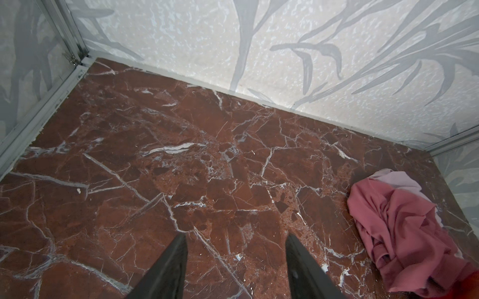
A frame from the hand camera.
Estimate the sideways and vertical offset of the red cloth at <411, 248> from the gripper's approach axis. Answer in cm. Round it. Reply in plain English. To line the gripper up with the red cloth at <411, 248> in its own frame, it should move 33 cm to the right and 21 cm down.
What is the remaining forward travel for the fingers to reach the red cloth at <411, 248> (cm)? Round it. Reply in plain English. The red cloth at <411, 248> lies ahead of the gripper tips, along the gripper axis, by 14 cm.
